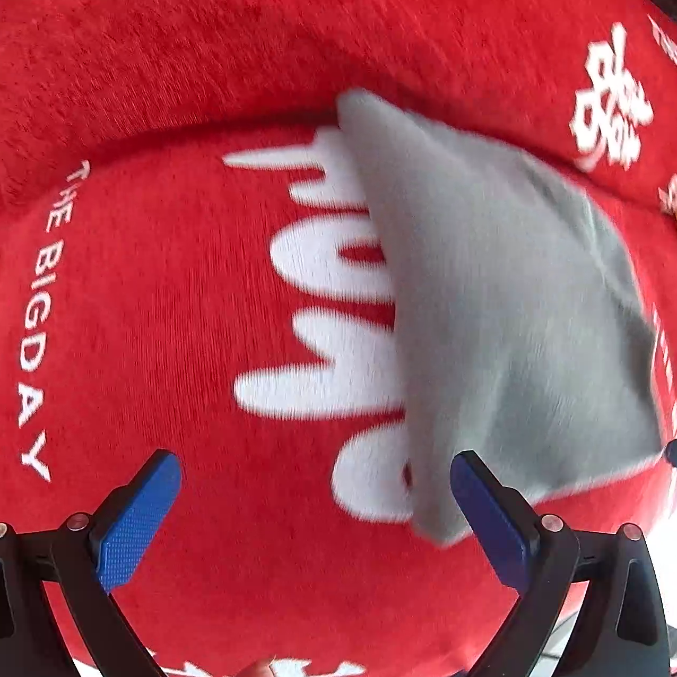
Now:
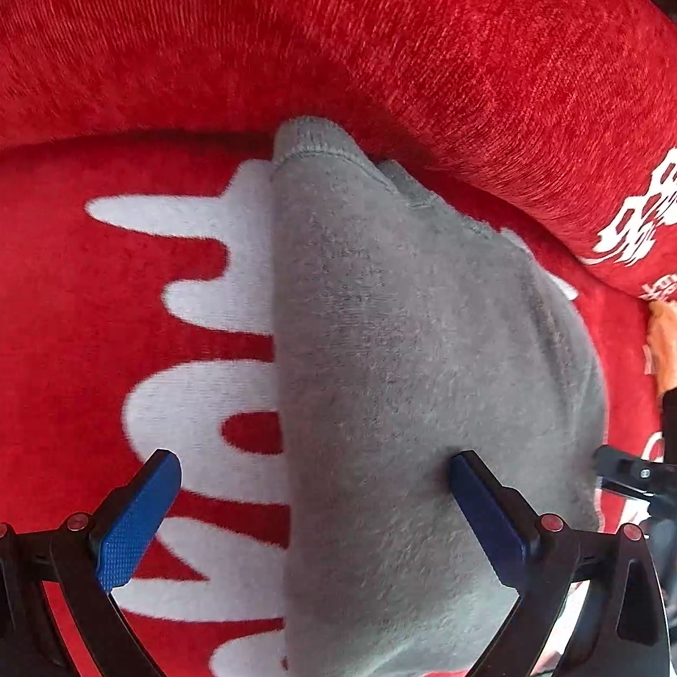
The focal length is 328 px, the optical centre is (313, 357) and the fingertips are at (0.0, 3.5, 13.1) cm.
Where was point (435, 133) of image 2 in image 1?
[424, 85]
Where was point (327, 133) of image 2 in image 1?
[369, 99]
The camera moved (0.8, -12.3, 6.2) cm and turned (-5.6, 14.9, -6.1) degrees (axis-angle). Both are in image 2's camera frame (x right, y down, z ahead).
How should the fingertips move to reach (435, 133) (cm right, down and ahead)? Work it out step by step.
Match in image 1: (424, 85)
Lens distortion: too large to triangulate
Estimated depth ≈ 11.6 cm
Right of the camera ≈ 5.5 cm
Down from the camera ≈ -10.2 cm
Offset = (right, down, depth) - fingertips = (5.5, -10.2, 11.6) - (0.0, 3.5, 13.1) = (5.5, -13.7, -1.5) cm
Between the fingers? no
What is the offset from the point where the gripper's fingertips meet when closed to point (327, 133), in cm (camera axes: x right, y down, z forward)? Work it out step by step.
Match in image 1: (369, 99)
Lens distortion: too large to triangulate
Estimated depth ≈ 12.0 cm
Right of the camera ≈ 0.6 cm
Down from the camera ≈ -9.9 cm
Offset = (right, down, depth) - fingertips = (0.6, -9.9, 12.0) - (0.0, 3.5, 13.1) = (0.6, -13.4, -1.1) cm
Between the fingers? no
